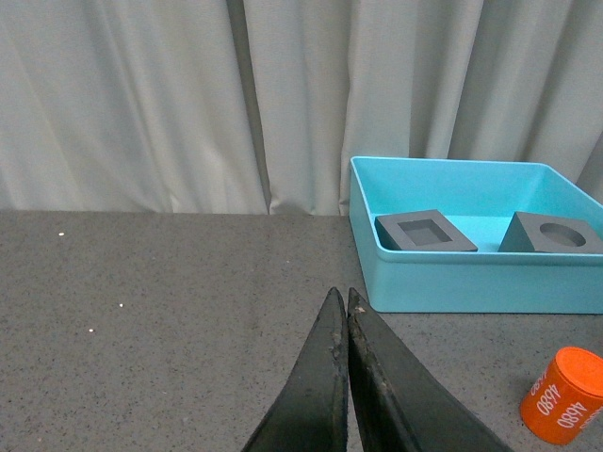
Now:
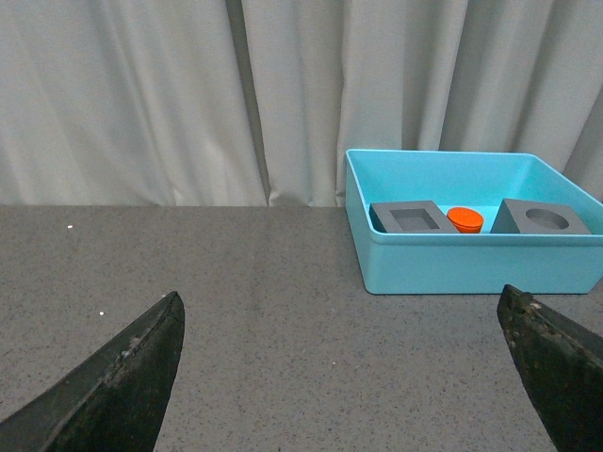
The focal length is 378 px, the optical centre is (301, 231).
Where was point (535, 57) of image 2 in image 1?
[551, 63]
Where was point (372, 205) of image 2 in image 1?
[378, 218]
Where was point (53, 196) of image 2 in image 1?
[44, 201]
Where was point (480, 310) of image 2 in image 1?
[491, 331]
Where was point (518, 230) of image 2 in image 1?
[532, 247]
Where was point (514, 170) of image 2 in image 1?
[527, 181]
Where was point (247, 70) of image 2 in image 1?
[248, 72]
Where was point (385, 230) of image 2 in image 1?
[392, 246]
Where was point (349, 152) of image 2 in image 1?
[354, 159]
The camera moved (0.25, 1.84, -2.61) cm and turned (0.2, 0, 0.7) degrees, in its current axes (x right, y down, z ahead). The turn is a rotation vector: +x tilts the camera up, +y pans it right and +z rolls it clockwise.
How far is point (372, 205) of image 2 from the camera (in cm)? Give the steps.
Match in image 1: (378, 218)
Lens distortion: small
Corrected for the turn = (378, 218) rotated by (-0.2, 0, -0.7) degrees = (378, 218)
Disparity in y = 218 - 205 = 13 px
Pixels from centre = 218 - 231 = -13 px
Depth = (focal length * move down - pixels from centre * move ahead) / disparity = (378 * 1.84 - (-13) * (-2.61)) / 13 = (695.52 - 33.93) / 13 = 661.59 / 13 = 50.9 cm
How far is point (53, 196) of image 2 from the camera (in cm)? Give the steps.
Match in image 1: (44, 201)
Lens distortion: small
Corrected for the turn = (44, 201) rotated by (-0.2, 0, -0.7) degrees = (44, 205)
Disparity in x = 44 - 53 = -9 px, too small to triangulate
Depth by eye: about 63.7 cm
